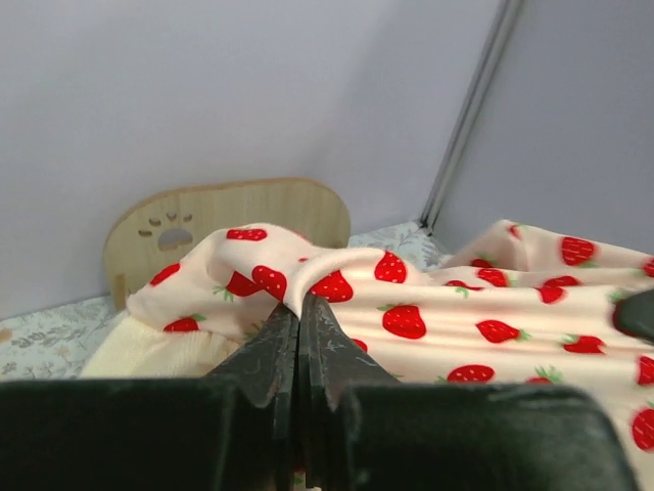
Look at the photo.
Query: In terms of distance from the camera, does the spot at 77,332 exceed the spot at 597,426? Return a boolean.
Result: True
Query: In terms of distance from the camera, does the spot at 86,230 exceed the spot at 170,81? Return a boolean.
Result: True
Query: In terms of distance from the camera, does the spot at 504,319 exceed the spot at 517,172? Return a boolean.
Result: False
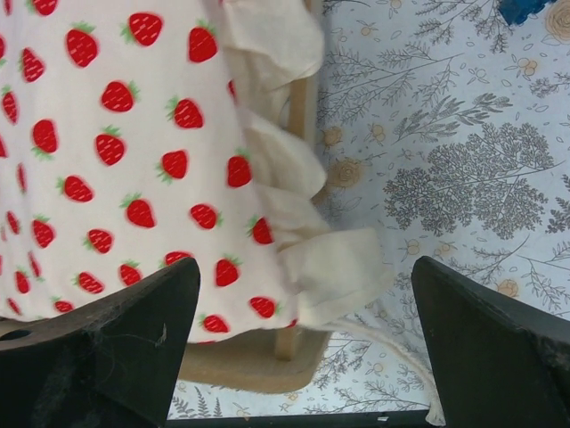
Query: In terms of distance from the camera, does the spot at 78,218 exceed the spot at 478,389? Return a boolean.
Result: True
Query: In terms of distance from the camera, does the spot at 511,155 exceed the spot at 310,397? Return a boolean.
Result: False
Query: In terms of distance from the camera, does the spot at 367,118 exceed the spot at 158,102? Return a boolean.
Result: True
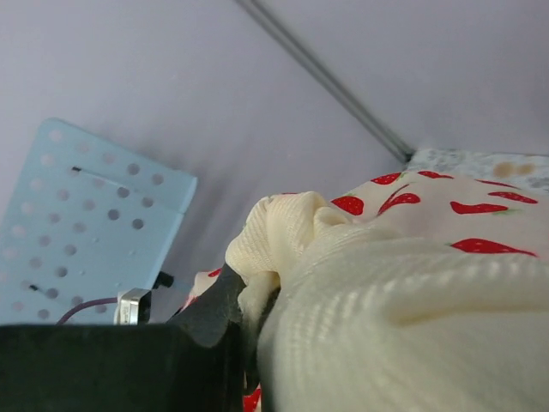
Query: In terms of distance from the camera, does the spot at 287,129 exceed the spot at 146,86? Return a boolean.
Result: True
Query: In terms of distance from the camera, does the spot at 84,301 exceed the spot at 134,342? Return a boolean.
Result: True
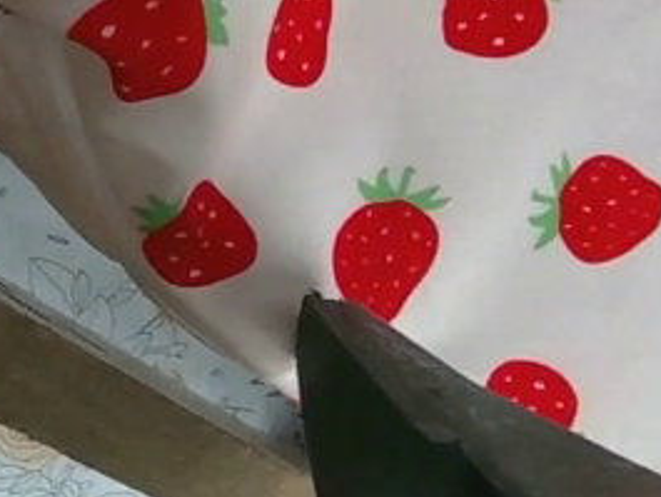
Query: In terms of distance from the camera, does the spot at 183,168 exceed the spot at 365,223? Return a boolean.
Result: False
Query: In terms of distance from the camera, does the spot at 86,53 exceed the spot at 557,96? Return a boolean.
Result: False
